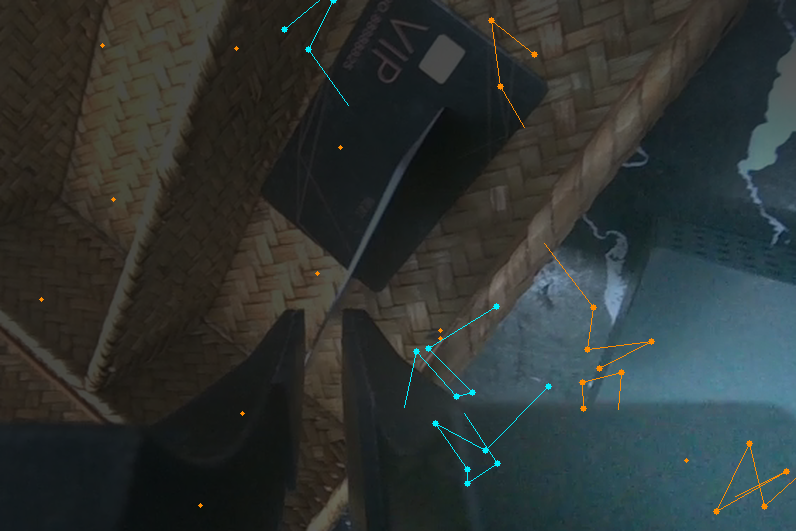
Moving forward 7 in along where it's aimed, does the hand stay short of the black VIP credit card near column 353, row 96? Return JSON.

{"value": false}

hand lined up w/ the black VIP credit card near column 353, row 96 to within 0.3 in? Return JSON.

{"value": false}

